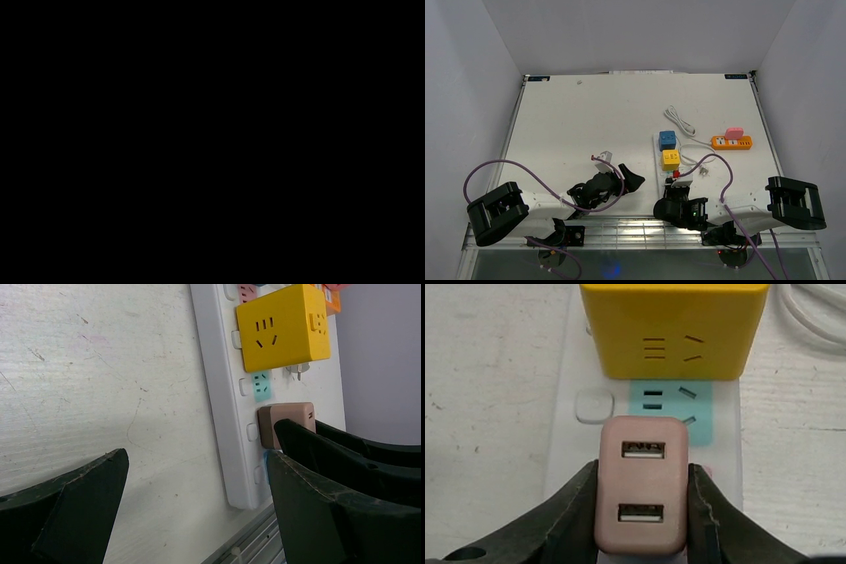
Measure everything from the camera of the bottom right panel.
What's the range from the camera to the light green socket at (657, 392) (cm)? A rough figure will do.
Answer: 18cm.
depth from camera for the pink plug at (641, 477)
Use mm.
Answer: 122mm.
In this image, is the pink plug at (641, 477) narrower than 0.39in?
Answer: No.
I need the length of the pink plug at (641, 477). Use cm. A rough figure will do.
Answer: 4cm.
